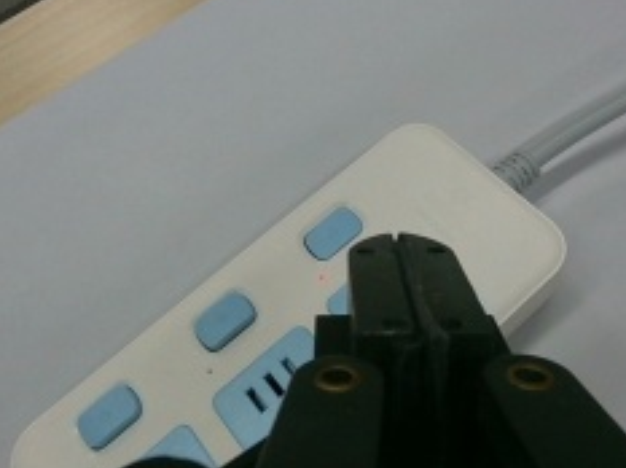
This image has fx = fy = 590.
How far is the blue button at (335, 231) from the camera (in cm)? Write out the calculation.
True size ≈ 1.8 cm
Endpoints: (313, 254), (352, 214)
Size in pixels = √((352 - 313)² + (254 - 214)²) = 56 px
Distance = focal length × true size / size in pixels = 590 × 1.8 / 56 = 19.0 cm
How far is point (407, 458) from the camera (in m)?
0.08
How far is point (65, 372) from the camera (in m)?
0.21
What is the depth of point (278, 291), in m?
0.18
